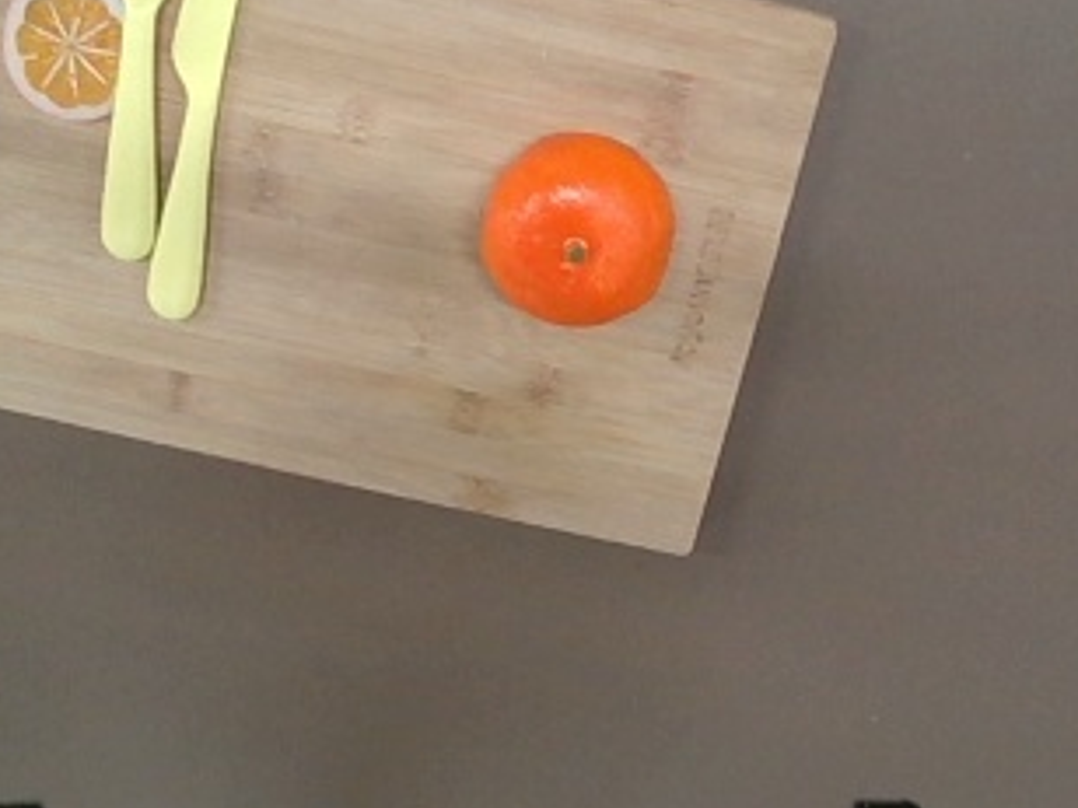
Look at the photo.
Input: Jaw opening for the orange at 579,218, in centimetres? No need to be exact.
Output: 7 centimetres
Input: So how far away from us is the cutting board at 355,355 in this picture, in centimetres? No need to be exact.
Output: 57 centimetres
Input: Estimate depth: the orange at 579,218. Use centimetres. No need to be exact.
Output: 49 centimetres
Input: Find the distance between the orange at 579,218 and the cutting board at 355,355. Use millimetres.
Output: 131 millimetres
